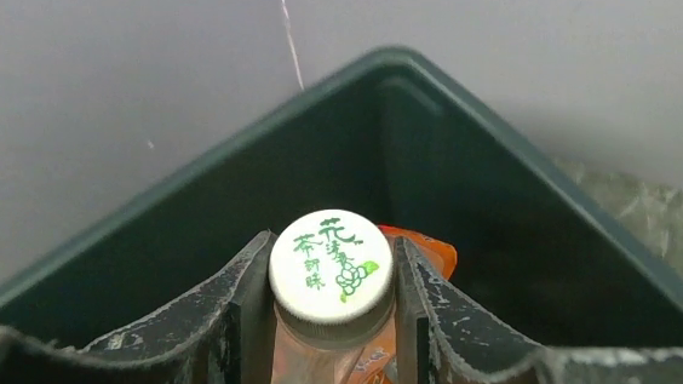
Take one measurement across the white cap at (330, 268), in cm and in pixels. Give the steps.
Actual size ≈ 3.2 cm
Edge pixels: (329, 210), (332, 345)
Size in the image = √((332 − 329)² + (345 − 210)²) = 135 px
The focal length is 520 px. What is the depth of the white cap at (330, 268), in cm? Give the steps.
Distance from the camera = focal length × actual size / size in the image = 520 × 3.2 / 135 = 12.3 cm
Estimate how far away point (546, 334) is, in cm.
32.4
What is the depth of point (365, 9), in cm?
55.5
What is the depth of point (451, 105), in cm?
26.3
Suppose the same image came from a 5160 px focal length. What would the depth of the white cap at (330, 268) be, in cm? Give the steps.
Distance from the camera = focal length × actual size / size in the image = 5160 × 3.2 / 135 = 122.3 cm
